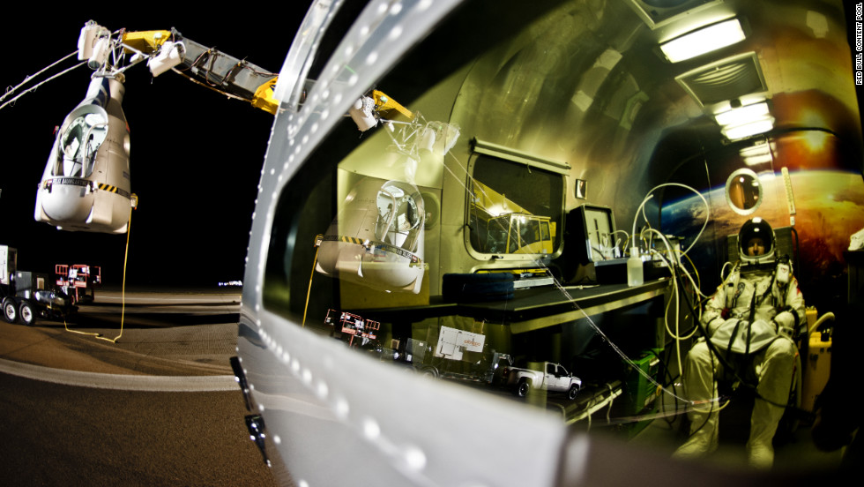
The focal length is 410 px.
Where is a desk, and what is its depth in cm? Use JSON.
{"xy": [532, 304], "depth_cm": 246.4}
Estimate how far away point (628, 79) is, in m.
2.310
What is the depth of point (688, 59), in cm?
211.1
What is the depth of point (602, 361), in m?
2.379
